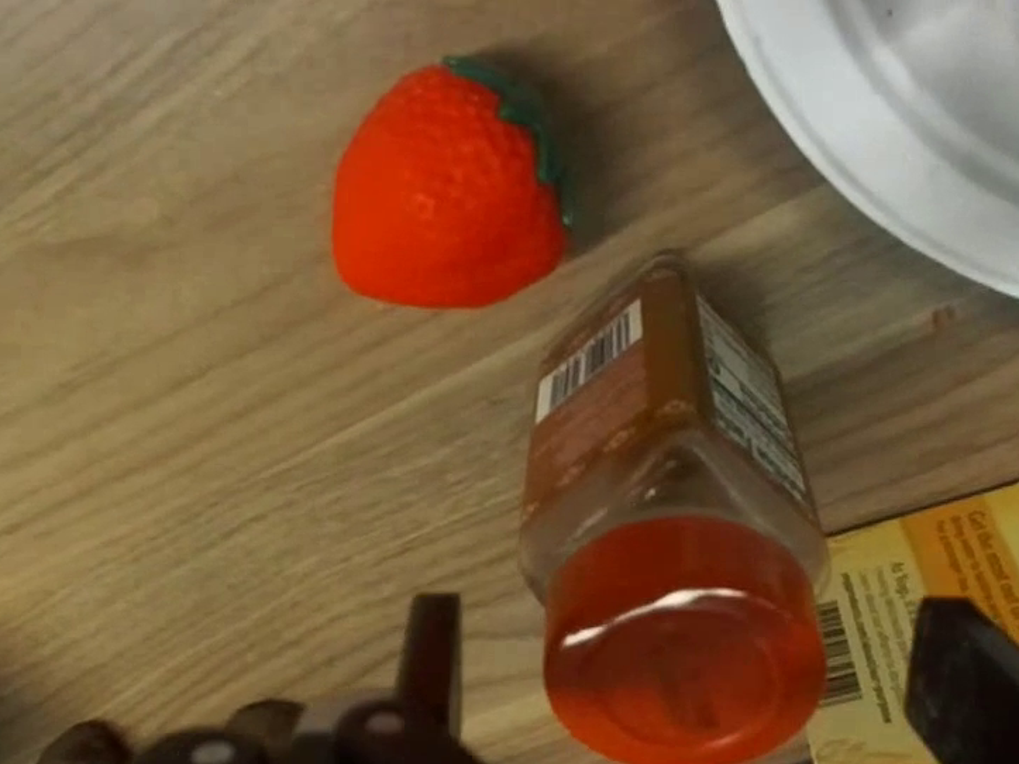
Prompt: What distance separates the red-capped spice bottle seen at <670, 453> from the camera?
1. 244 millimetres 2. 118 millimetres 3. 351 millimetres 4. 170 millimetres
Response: 4.

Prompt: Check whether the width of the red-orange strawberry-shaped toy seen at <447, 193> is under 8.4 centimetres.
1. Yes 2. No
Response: 1.

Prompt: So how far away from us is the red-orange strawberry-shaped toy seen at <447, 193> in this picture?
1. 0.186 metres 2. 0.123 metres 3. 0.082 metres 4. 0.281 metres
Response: 1.

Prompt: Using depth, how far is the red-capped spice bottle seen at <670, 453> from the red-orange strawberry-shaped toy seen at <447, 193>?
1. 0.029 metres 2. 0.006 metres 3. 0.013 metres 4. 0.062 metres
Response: 4.

